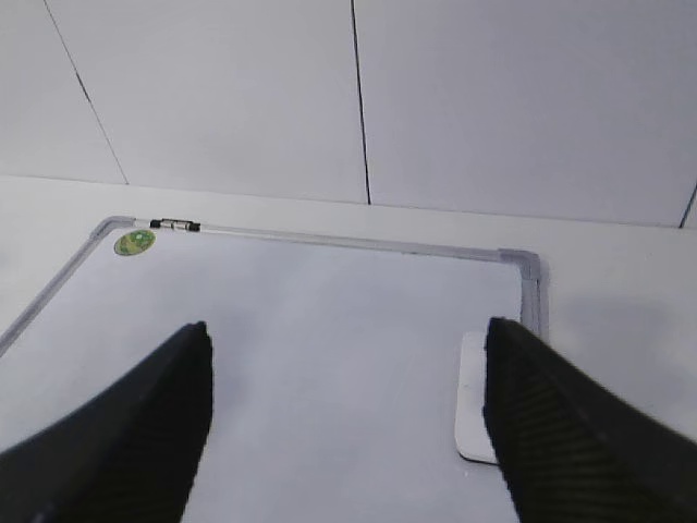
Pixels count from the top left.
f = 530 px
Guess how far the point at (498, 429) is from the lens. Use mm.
Around 111 mm.

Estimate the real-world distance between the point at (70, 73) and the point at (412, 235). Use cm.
Best guess: 53.4 cm.

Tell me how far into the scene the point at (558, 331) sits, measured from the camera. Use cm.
It's about 57.3 cm away.

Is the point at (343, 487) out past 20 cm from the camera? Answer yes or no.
yes

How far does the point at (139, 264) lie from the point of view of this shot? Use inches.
Maybe 28.2 in.

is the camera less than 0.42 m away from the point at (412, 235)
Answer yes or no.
no

